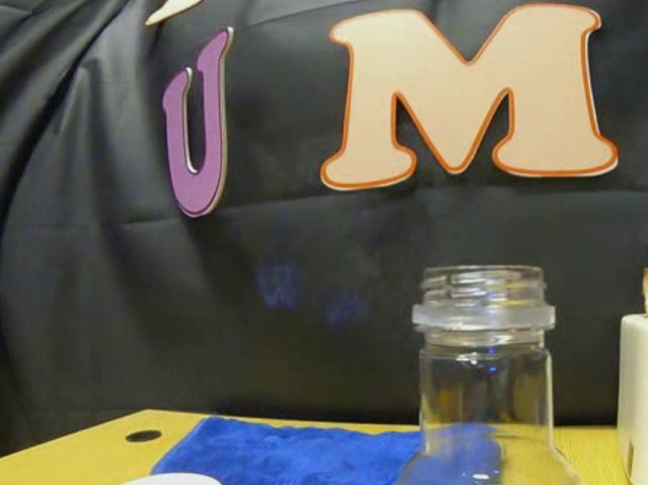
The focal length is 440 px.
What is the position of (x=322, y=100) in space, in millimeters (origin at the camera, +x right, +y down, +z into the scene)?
(-29, -230, 581)

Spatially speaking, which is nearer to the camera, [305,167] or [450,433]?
[450,433]

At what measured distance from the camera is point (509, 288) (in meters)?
0.105

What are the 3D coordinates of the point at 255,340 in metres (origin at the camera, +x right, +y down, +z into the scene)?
(-0.103, 0.150, 0.621)

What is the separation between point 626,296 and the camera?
40.7 cm

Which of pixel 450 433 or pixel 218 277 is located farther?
pixel 218 277

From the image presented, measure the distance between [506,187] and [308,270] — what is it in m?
0.271

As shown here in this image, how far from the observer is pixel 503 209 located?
47.2 cm

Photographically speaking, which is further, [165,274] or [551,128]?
[165,274]

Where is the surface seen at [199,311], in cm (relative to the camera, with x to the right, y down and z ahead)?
(-20.5, 10.1, 66.8)

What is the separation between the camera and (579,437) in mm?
393

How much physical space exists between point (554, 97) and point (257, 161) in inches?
15.48

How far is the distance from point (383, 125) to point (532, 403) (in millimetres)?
493

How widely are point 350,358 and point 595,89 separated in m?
0.500

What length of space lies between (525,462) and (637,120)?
0.505 m

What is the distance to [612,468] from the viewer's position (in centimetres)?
30.3

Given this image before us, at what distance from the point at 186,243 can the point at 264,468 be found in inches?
16.50

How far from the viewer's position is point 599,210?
427 millimetres

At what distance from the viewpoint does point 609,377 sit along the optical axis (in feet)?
1.344

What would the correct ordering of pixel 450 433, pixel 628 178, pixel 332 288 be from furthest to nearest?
pixel 332 288 > pixel 628 178 > pixel 450 433

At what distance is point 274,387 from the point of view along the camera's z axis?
0.612 m

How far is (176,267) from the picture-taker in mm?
685

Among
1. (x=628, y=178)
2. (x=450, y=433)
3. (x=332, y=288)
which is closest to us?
(x=450, y=433)
